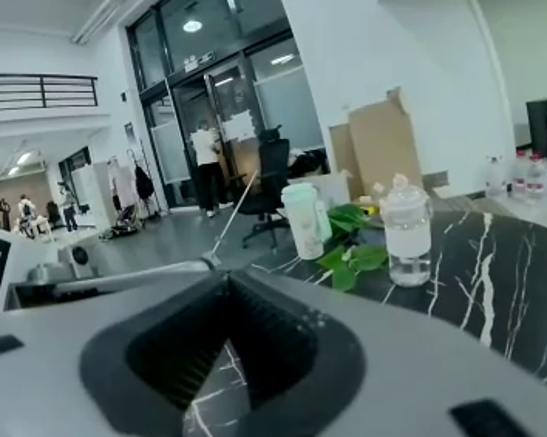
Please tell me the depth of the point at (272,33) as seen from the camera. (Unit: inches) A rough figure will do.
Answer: 110 inches
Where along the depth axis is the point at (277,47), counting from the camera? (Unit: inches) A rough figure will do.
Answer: 118 inches
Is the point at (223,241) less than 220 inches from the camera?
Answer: Yes
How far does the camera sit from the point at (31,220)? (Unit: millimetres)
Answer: 3943 millimetres
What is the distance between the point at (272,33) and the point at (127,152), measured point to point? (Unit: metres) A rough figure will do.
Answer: 3.51 metres
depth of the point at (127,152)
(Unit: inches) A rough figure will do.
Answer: 154 inches
